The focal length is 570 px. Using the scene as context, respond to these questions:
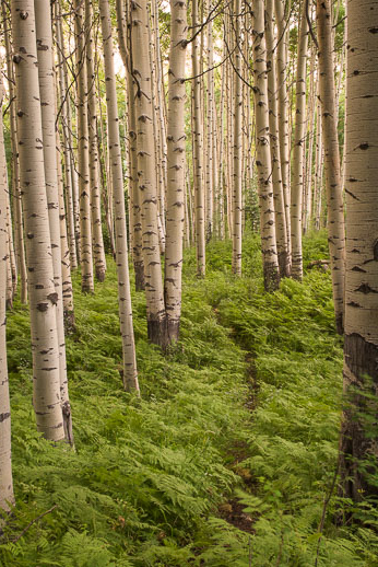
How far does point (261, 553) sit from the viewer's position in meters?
2.69

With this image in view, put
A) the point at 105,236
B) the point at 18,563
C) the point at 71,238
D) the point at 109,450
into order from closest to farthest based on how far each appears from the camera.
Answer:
1. the point at 18,563
2. the point at 109,450
3. the point at 71,238
4. the point at 105,236

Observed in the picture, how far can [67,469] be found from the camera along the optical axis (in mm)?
3859

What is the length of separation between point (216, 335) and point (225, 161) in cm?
1757

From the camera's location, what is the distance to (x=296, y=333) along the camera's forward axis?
8956 millimetres

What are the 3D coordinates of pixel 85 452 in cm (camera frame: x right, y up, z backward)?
(-81, -133, -449)

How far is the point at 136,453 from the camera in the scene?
14.0ft

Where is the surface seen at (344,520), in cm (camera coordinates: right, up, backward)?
(87, -131, -313)

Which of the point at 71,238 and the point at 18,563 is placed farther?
the point at 71,238

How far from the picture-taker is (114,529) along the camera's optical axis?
10.9 ft

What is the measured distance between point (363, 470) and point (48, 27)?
452cm

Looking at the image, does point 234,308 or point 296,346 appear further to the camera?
point 234,308

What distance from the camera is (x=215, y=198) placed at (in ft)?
75.8

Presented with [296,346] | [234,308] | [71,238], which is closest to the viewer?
[296,346]

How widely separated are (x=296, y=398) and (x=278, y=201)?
8569 mm

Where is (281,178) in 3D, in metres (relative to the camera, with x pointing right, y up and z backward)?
(2.05, 2.30, -12.64)

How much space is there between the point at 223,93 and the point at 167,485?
60.2 ft

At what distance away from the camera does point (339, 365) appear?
7.58 m

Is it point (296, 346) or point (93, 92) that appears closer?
point (296, 346)

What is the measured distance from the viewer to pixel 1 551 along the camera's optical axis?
2786mm

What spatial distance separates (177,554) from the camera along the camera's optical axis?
2.98 m

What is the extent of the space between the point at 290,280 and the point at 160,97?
829 centimetres

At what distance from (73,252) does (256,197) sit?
10.7 metres
